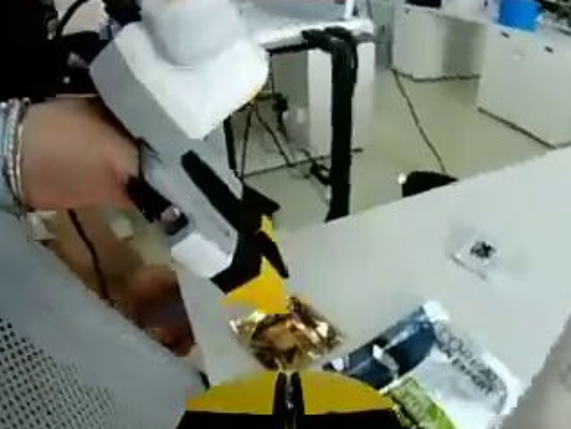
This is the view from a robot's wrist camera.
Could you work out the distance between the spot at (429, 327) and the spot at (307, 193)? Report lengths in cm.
Around 157.6 cm, point to point.
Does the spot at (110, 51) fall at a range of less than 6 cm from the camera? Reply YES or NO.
NO
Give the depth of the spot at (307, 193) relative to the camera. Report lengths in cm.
Maybe 183.1 cm.
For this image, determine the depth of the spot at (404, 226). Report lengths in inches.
It's 15.0 in away.
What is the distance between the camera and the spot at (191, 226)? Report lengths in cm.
The camera is 18.3 cm from the spot at (191, 226).
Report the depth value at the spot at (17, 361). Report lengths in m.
The depth is 0.131 m.
